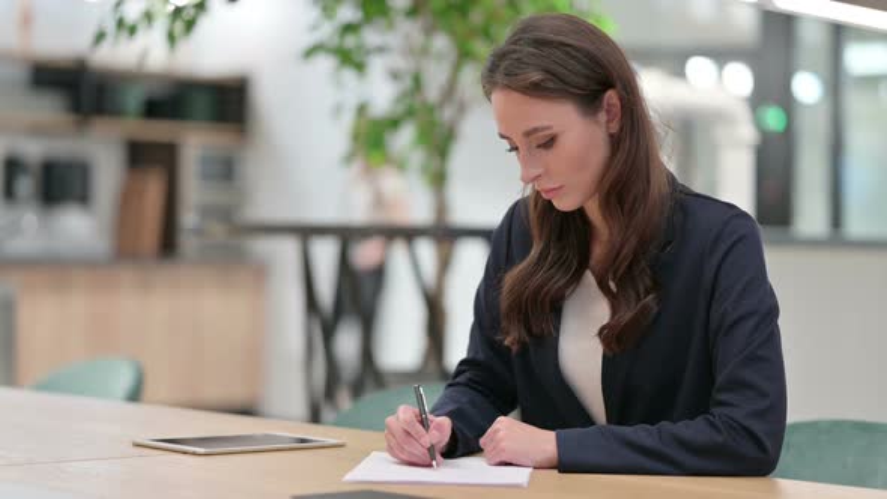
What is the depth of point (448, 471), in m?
2.033
